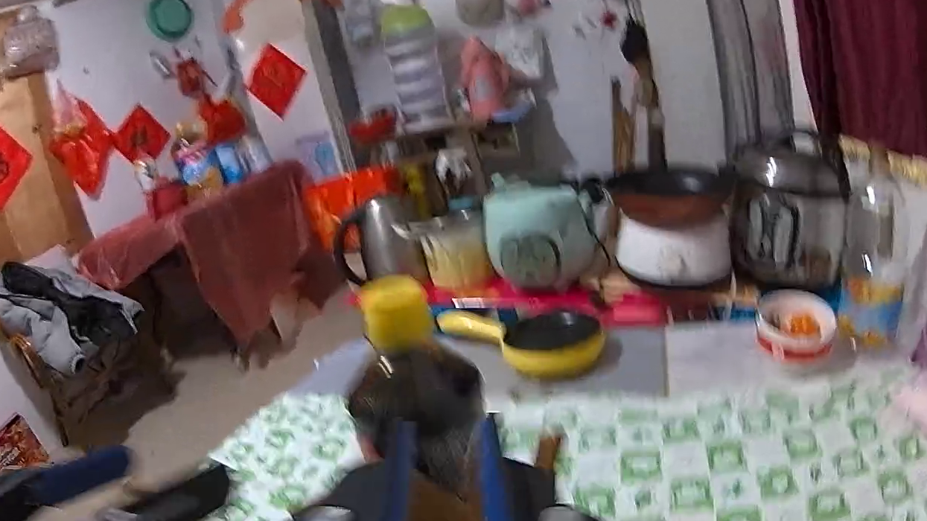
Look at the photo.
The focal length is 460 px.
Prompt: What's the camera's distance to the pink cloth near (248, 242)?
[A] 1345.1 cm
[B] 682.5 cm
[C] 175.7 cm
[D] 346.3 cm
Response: [C] 175.7 cm

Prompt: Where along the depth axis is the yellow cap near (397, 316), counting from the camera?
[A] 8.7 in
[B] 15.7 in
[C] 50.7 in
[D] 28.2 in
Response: [A] 8.7 in

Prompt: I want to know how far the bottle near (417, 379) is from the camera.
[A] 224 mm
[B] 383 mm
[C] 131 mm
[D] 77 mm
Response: [A] 224 mm

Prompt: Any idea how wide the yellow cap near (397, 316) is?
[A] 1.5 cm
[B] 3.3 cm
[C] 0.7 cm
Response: [B] 3.3 cm

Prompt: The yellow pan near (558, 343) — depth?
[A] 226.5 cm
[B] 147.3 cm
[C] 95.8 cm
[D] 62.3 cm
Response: [D] 62.3 cm

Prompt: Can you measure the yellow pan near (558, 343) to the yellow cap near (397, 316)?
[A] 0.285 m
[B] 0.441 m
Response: [B] 0.441 m

